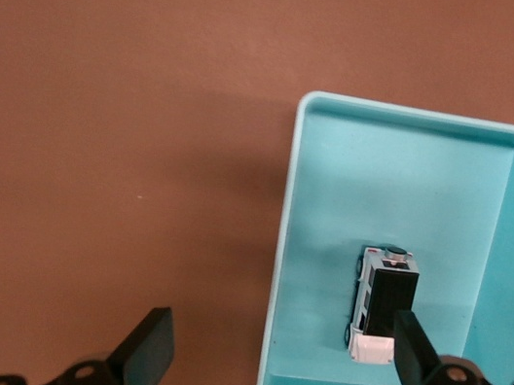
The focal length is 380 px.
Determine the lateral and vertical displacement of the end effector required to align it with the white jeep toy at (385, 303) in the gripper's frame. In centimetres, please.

8.2 cm right, 7.6 cm down

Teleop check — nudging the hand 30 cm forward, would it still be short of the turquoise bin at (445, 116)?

no

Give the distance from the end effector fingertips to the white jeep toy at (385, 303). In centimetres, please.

about 21.5 cm

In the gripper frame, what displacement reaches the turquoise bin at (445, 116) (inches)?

4.3 in right, 3.8 in up, 4.8 in forward

